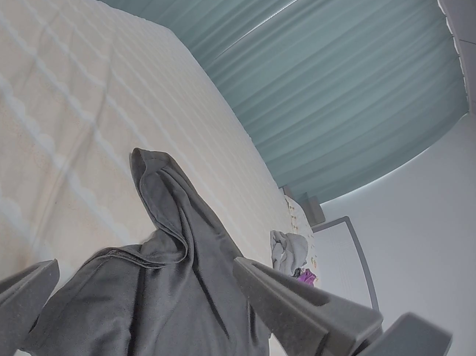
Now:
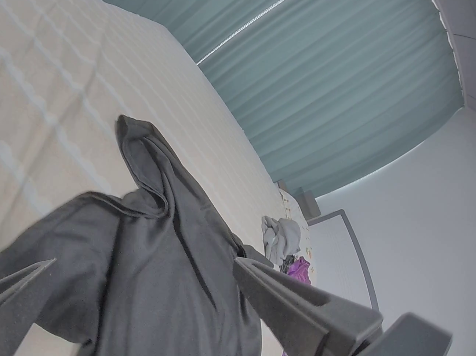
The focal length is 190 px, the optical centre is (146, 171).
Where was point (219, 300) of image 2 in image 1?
[232, 329]
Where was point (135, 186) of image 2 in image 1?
[153, 228]
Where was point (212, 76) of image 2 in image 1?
[218, 80]
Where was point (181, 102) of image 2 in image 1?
[192, 118]
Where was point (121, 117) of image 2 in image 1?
[136, 150]
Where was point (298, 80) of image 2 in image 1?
[306, 86]
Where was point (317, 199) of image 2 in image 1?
[322, 205]
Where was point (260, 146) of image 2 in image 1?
[266, 152]
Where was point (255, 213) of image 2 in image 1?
[264, 229]
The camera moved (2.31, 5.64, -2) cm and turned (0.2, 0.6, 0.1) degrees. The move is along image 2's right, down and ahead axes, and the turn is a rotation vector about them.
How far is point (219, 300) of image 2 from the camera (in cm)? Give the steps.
In image 1: (232, 329)
Lens distortion: too large to triangulate
Estimated depth ≈ 27.8 cm
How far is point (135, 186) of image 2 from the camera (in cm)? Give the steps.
In image 1: (153, 228)
Lens distortion: small
Without the rotation = (153, 228) rotated by (-0.2, -0.6, -0.1) degrees = (151, 229)
Parallax in y = 229 − 186 = 43 px
Pixels from centre = 229 − 171 = 58 px
Depth = (focal length × move down − pixels from centre × move ahead) ÷ parallax = (190 × 5.64 − 58 × (-2)) ÷ 43 = (1071.6 − (-116)) ÷ 43 = 1187.6 ÷ 43 = 27.6 cm
